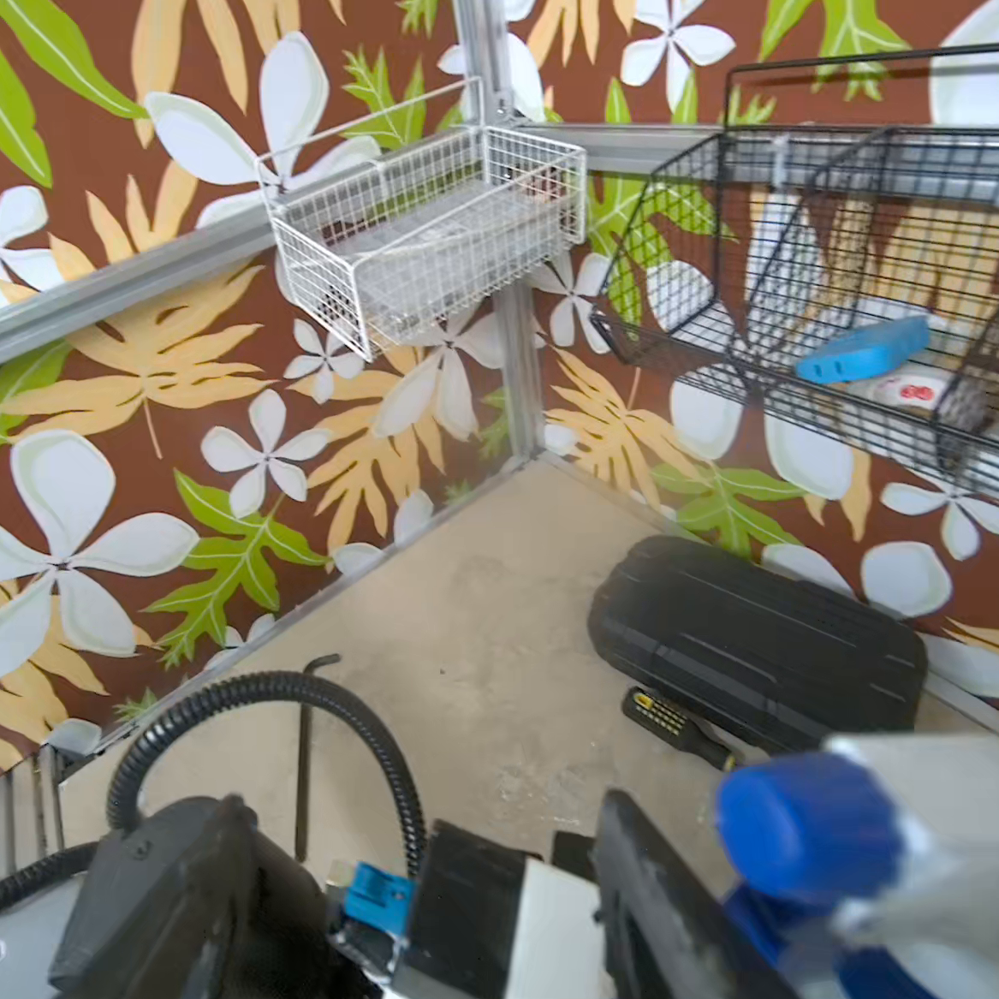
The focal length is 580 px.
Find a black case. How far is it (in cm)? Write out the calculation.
Position in the image: (755, 645)
Edges: (727, 729), (785, 577)
Size in the image = √((785 − 727)² + (729 − 577)²) = 163 px
Real size ≈ 14.3 cm
Depth = focal length × real size / size in the image = 580 × 14.3 / 163 = 50.9 cm
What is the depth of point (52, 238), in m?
0.475
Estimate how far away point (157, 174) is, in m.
0.498
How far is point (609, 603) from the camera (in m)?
0.553
